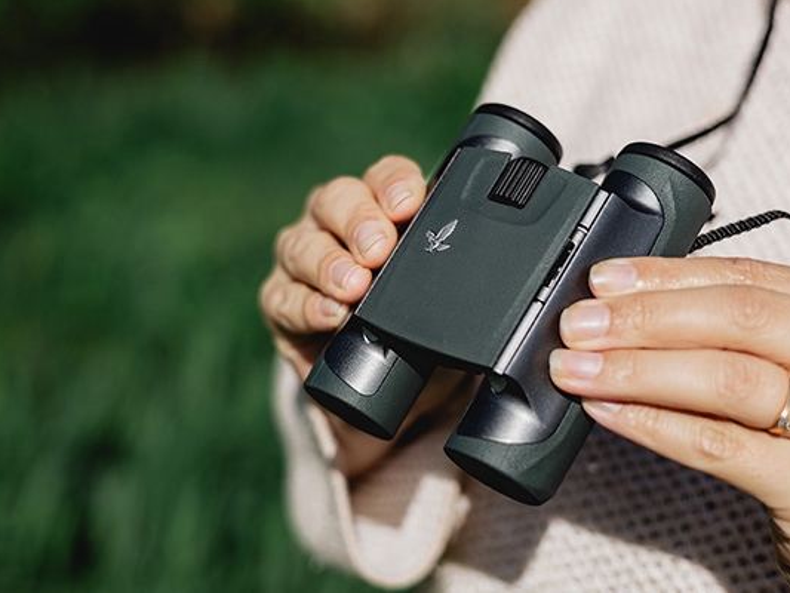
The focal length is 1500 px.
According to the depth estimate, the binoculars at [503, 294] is 422 millimetres from the camera.
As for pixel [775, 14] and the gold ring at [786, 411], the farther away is pixel [775, 14].
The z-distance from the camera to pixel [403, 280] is 440 millimetres.
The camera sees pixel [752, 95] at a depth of 520 millimetres.
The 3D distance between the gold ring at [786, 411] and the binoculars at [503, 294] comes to 83 millimetres.
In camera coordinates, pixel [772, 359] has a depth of 395 millimetres.
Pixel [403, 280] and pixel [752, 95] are 161 millimetres apart.
